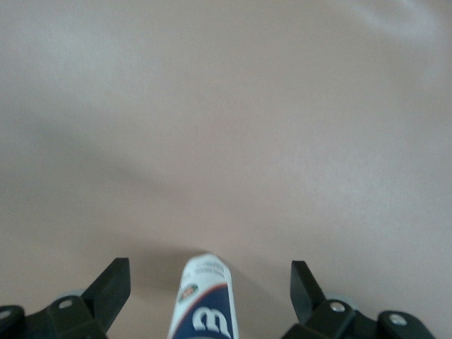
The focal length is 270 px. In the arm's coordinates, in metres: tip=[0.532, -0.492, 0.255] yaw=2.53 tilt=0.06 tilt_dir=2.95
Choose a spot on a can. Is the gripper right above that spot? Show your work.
Can: at (203, 300)
Going straight down, the gripper lands at: (212, 202)
Error right in the image ≈ -0.011 m
Error up in the image ≈ -0.083 m
Image right, in the arm's axes = (cos(yaw), sin(yaw)) = (cos(2.53), sin(2.53)) = (-0.819, 0.574)
Image up, in the arm's axes = (-sin(yaw), cos(yaw)) = (-0.574, -0.819)
Move = error right × image right + error up × image up = -0.011 × (-0.819, 0.574) + (-0.083) × (-0.574, -0.819) = (0.057, 0.062) m
Goal = tip + move = (0.532, -0.492) + (0.057, 0.062) = (0.589, -0.430) m
Distance to move = √(0.057² + 0.062²) = 0.084 m
Lined up (within 0.02 m)? 0.084 ≥ 0.02, so no
